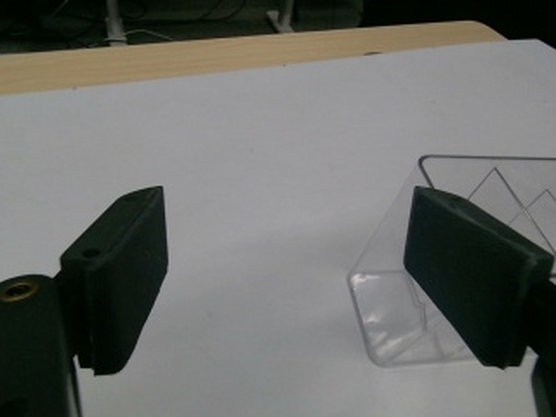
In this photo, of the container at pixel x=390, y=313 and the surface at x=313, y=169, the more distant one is the surface at x=313, y=169.
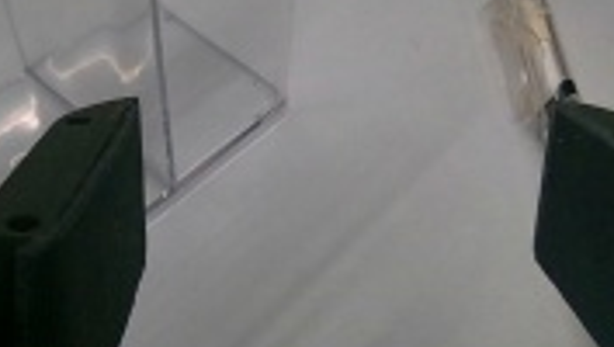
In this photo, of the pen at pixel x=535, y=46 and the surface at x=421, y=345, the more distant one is the pen at pixel x=535, y=46.
